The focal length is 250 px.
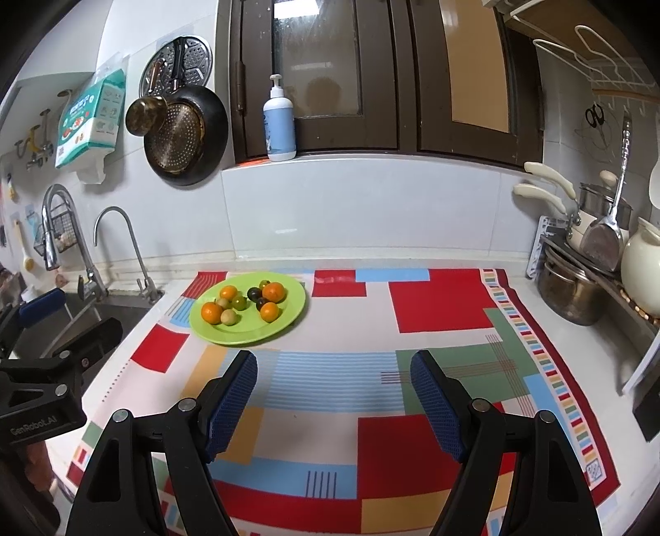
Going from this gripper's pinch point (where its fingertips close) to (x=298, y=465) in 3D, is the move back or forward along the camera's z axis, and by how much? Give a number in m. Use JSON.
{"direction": "forward", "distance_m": 0.079}

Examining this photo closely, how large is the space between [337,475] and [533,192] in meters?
0.57

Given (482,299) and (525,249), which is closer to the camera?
(482,299)

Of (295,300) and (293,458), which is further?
(295,300)

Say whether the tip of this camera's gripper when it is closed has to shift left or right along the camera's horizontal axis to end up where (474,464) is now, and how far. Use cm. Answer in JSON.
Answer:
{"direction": "right", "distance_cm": 3.6}

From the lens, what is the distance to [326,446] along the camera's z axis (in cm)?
22.8

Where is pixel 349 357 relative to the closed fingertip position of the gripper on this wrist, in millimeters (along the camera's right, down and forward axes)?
(21, 65, 213)

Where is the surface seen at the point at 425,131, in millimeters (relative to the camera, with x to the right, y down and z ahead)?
(192, -320, 441)

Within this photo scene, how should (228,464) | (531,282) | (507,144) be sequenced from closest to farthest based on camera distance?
(228,464) < (507,144) < (531,282)

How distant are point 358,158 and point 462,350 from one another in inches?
14.79

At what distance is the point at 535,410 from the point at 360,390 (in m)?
0.24

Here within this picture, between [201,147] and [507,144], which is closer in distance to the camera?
[201,147]

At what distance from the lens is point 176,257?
558 mm

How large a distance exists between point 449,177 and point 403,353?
0.34 metres

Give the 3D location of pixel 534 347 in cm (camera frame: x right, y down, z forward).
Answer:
(33.0, 10.5, 31.2)

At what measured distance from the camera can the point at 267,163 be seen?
0.45 metres

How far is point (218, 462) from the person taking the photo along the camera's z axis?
7.95 inches

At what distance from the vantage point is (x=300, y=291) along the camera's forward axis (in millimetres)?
459

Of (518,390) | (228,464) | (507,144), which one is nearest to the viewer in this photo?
(228,464)

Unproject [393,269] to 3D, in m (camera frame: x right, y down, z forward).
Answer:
(0.124, -0.030, 0.520)

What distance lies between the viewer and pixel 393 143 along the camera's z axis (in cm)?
46.3

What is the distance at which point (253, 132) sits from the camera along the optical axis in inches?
18.26

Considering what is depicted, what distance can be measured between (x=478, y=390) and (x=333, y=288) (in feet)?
1.05

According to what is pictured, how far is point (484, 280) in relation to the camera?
483mm

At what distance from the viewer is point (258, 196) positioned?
18.73 inches

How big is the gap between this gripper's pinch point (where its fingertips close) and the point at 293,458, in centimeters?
17.3

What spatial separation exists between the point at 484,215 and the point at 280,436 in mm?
540
